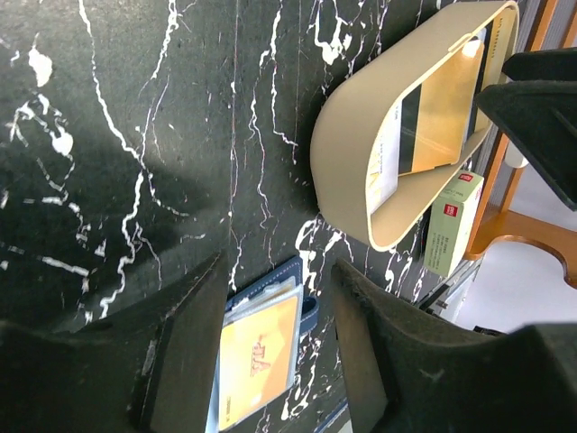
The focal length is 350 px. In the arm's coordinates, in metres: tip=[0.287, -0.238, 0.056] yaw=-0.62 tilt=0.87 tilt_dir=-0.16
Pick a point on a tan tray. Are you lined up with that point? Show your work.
Tan tray: pixel (352, 117)
Going straight down, the gripper lands at: (220, 229)
Offset right in the image ≈ 0.061 m
Offset up in the image ≈ 0.049 m
Image right, in the arm's axes = (cos(yaw), sin(yaw)) = (cos(-0.62), sin(-0.62)) = (0.814, -0.581)
Image up, in the arm's axes = (-sin(yaw), cos(yaw)) = (0.581, 0.814)
Move = offset right × image right + offset up × image up = 0.061 × (0.814, -0.581) + 0.049 × (0.581, 0.814) = (0.078, 0.004) m
Goal = tip + move = (0.287, -0.238) + (0.078, 0.004) = (0.365, -0.234) m
Distance to move = √(0.078² + 0.004²) = 0.078 m
Lined up (within 0.02 m)? 0.078 ≥ 0.02, so no
